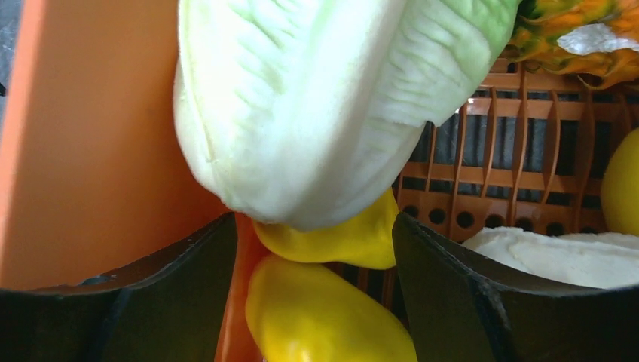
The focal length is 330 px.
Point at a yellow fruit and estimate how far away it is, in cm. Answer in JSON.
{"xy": [619, 185], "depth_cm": 15.0}
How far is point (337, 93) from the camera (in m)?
0.08
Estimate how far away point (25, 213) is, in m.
0.07
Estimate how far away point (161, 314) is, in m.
0.08
